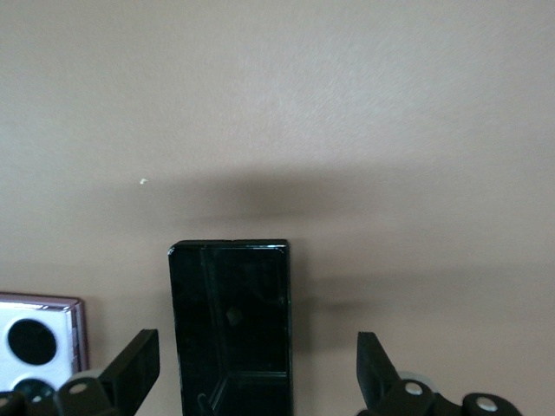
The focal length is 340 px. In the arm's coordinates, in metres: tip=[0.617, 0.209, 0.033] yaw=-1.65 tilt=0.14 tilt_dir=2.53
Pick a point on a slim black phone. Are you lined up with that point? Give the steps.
Slim black phone: at (230, 285)
Where the gripper would land: (265, 309)
Offset right in the image ≈ -0.020 m
Offset up in the image ≈ 0.014 m
Image right, in the arm's axes = (cos(yaw), sin(yaw)) = (cos(-1.65), sin(-1.65)) = (-0.079, -0.997)
Image up, in the arm's axes = (-sin(yaw), cos(yaw)) = (0.997, -0.079)
Move = offset right · image right + offset up · image up = -0.020 · (-0.079, -0.997) + 0.014 · (0.997, -0.079) = (0.016, 0.019) m
Target = tip + move = (0.617, 0.209) + (0.016, 0.019) = (0.633, 0.228) m
Length of the move = √(0.016² + 0.019²) = 0.025 m
Lined up (within 0.02 m)? 0.025 ≥ 0.02, so no
